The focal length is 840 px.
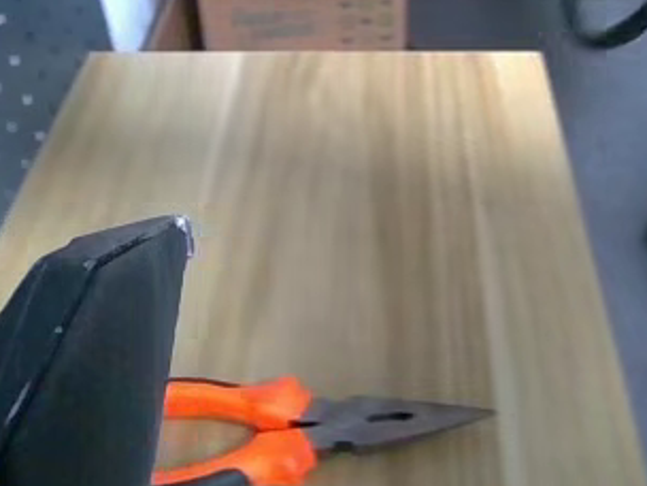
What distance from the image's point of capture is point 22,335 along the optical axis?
0.241 feet

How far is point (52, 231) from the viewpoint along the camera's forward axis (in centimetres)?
43.2

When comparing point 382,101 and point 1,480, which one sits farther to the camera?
point 382,101

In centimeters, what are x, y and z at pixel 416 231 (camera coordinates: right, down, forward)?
(4.7, -0.6, 42.2)

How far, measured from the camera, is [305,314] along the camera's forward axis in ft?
1.27

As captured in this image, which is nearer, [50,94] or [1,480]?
[1,480]

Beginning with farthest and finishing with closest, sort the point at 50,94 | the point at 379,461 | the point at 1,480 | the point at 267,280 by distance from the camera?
1. the point at 50,94
2. the point at 267,280
3. the point at 379,461
4. the point at 1,480

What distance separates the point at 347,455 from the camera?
336 mm

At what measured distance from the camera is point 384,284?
398mm

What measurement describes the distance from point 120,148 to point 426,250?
18.7 cm

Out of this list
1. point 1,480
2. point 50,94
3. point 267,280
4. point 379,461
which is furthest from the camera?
point 50,94

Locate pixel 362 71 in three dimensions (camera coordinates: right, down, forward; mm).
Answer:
(25, -109, 529)

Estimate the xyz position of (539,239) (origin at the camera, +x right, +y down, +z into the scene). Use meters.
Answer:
(0.108, -0.002, 0.412)

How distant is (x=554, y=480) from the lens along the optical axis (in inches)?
12.60

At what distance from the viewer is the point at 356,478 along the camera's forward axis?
1.075 ft

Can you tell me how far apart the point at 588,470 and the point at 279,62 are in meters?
0.33

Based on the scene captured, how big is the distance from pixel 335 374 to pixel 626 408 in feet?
0.40

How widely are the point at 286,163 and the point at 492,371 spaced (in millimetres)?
173

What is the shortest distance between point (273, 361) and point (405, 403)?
63 mm

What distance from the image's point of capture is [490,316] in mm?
380

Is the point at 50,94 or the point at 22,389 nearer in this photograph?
the point at 22,389

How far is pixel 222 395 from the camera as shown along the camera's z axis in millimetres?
343

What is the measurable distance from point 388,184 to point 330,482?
0.577 ft
